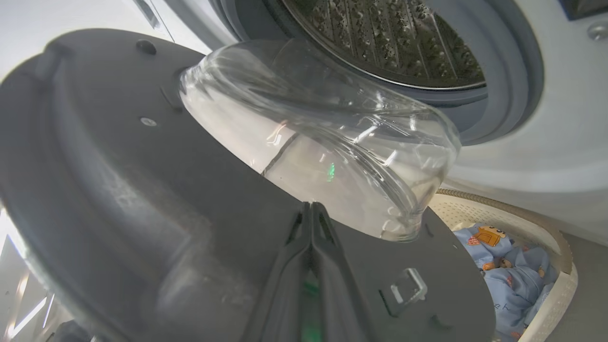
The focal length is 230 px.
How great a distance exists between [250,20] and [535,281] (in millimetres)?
526

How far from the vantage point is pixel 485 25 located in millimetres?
124

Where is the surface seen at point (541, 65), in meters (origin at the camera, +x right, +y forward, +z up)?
(0.138, 0.131, 0.062)

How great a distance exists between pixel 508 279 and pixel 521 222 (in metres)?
0.098

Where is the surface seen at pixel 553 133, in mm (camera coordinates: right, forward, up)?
(209, 190, 31)

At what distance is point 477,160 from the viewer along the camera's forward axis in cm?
32.2

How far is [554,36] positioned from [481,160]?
9.56 inches

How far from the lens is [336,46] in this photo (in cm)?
38.3

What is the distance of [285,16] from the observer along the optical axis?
32.6 cm

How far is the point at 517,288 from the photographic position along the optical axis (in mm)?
333

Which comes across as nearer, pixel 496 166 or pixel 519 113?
pixel 519 113

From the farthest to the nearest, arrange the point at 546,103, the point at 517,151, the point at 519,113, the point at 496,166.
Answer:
the point at 496,166
the point at 517,151
the point at 519,113
the point at 546,103

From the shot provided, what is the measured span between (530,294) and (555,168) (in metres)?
0.211

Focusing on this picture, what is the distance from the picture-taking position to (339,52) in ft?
1.250

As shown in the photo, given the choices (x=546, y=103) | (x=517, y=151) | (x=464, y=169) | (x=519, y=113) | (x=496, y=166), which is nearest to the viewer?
(x=546, y=103)

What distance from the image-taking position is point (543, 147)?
217 mm

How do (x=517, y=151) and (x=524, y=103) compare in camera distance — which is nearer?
(x=524, y=103)

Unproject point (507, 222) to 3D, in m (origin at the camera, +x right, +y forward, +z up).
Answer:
(0.350, 0.398, -0.089)

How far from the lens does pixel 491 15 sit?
116 mm

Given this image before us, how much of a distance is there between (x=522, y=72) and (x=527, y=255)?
1.203 feet

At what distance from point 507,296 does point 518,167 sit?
0.205 m

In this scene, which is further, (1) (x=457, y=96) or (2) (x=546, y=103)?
(1) (x=457, y=96)

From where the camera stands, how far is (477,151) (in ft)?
0.986
